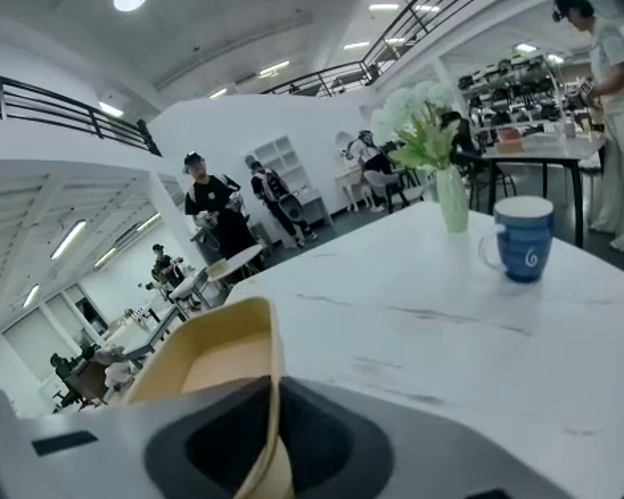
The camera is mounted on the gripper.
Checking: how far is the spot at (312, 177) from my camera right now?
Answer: That's 367.9 centimeters.
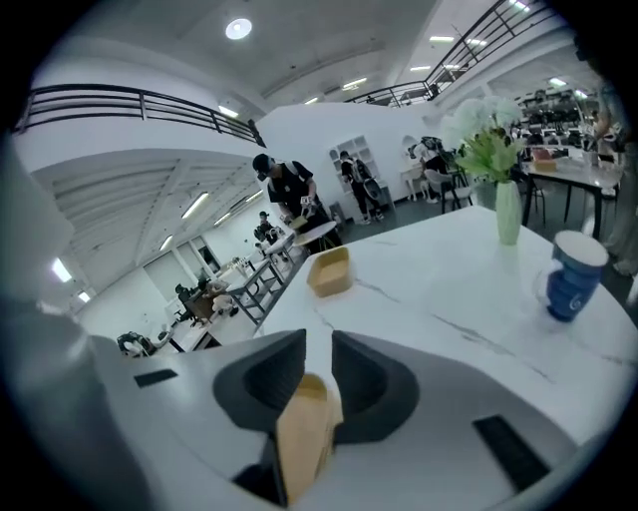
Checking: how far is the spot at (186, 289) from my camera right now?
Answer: That's 296.3 centimeters.
